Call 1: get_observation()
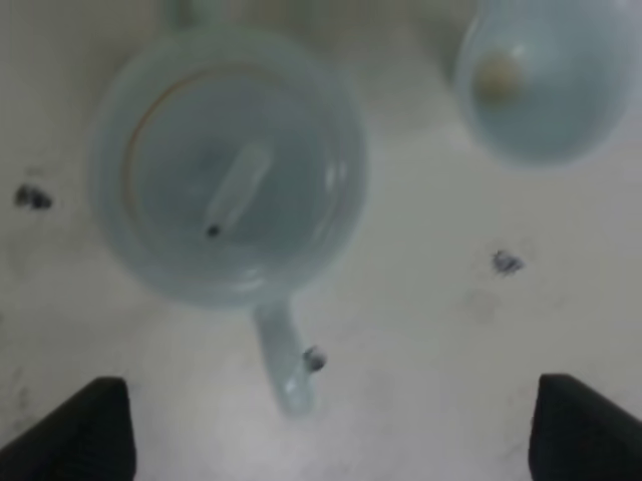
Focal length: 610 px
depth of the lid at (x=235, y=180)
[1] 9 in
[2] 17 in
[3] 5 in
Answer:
[3] 5 in
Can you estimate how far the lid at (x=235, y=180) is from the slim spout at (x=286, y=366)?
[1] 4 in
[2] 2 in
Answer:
[2] 2 in
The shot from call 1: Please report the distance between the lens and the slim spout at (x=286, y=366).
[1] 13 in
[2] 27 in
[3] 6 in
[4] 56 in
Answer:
[3] 6 in
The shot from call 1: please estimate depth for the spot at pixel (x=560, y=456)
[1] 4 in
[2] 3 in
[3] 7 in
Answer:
[1] 4 in
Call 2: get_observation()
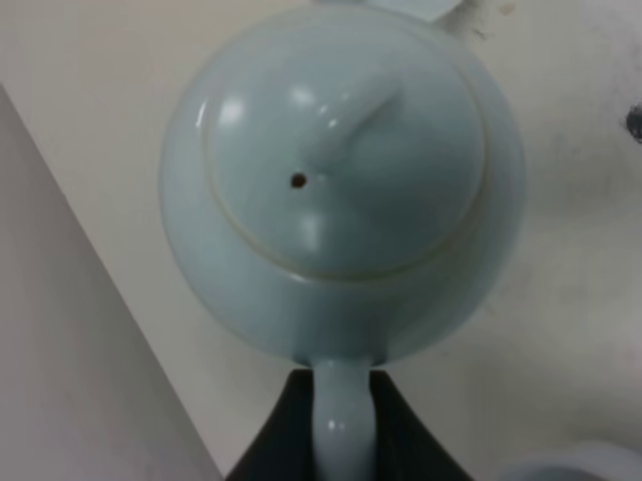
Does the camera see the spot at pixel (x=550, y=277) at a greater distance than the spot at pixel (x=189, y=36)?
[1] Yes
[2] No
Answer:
[2] No
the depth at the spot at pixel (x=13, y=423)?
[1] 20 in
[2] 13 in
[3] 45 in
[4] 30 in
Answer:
[2] 13 in
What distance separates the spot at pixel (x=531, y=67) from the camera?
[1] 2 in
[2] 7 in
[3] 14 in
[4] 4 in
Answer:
[2] 7 in
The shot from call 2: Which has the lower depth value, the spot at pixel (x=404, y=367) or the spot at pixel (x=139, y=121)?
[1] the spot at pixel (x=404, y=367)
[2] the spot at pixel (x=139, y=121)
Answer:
[1] the spot at pixel (x=404, y=367)
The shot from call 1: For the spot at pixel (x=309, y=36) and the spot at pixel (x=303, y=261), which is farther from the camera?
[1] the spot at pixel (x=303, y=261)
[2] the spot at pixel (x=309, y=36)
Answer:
[2] the spot at pixel (x=309, y=36)
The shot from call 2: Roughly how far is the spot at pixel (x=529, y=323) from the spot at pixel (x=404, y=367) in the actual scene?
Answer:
2 in
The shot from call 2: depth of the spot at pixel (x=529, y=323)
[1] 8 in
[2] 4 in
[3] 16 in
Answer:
[1] 8 in
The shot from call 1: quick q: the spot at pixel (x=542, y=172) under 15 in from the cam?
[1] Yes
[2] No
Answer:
[1] Yes
